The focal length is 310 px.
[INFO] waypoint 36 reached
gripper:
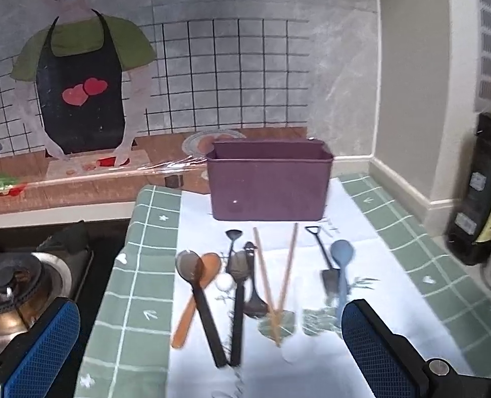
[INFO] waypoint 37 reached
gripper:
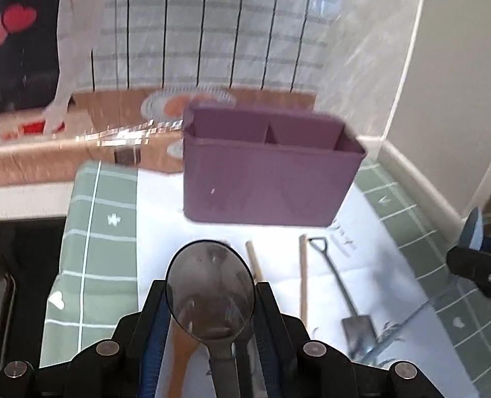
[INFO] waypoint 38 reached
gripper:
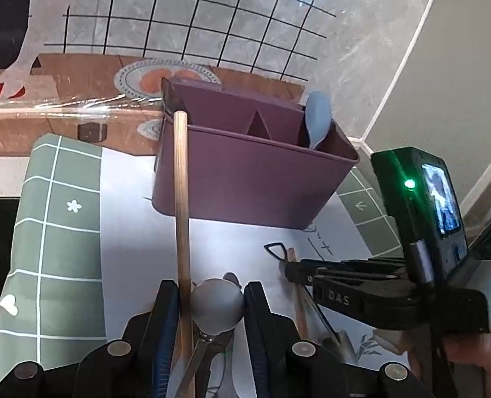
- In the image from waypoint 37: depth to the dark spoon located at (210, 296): 4.5 inches.
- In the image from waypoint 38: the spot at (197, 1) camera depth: 10.1 inches.
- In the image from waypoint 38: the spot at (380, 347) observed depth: 10.3 inches.
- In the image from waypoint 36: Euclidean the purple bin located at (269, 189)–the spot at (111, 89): 12.2 inches.
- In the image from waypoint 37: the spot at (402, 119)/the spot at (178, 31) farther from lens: The spot at (402, 119).
